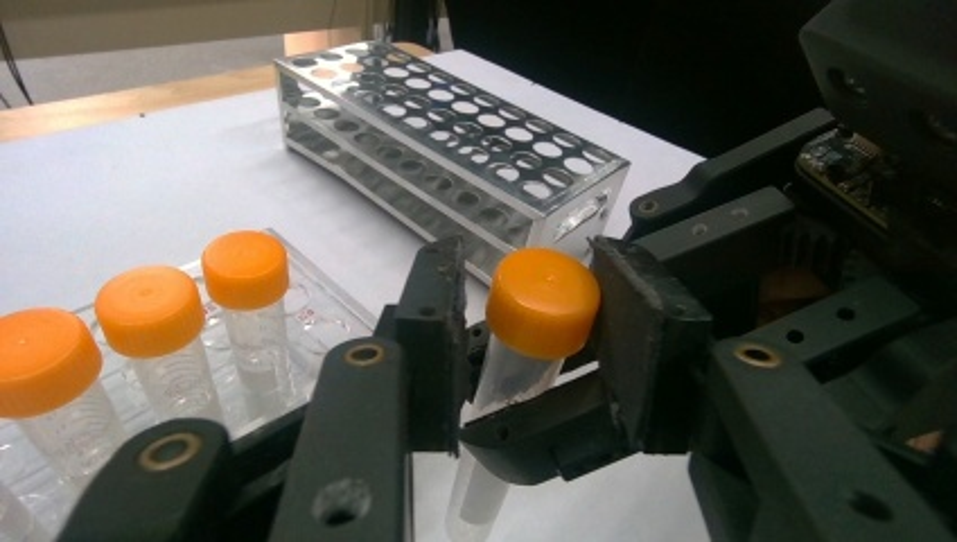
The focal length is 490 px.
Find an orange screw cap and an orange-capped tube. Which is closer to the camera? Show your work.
Orange screw cap: pixel (244, 256), depth ~ 12.7 cm
Orange-capped tube: pixel (542, 294), depth ~ 9.1 cm
Compare the depths: 9.1 < 12.7
Closer: orange-capped tube
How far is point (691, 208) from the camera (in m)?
0.128
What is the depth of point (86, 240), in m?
0.291
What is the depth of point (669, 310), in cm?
7.0
